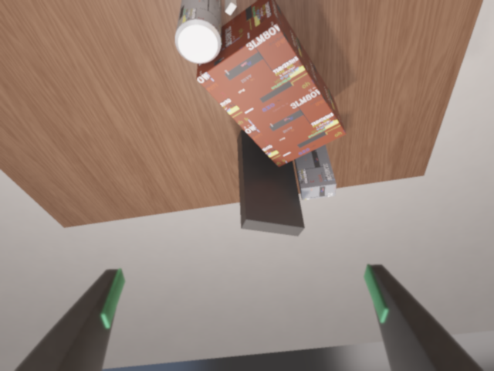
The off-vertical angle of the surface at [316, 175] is 0 degrees.
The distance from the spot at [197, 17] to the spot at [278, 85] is 6 in.
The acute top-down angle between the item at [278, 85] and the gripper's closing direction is 55 degrees.
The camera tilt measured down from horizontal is 40 degrees.
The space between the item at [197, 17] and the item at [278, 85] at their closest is 1 in.
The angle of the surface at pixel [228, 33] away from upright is 0 degrees.
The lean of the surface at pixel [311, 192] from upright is 90 degrees.
